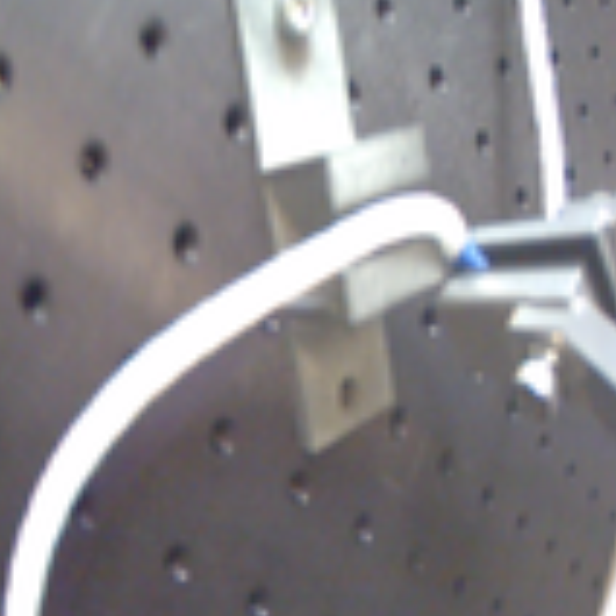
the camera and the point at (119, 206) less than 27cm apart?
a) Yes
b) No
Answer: a
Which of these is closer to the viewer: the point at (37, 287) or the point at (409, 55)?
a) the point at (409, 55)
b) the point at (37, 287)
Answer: b
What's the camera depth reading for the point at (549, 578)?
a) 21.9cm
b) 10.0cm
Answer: a
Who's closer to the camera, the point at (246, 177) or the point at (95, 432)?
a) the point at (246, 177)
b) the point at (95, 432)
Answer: b
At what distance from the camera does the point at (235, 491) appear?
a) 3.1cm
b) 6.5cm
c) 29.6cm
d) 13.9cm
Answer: d
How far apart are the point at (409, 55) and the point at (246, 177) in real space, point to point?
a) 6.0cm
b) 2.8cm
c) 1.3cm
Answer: a
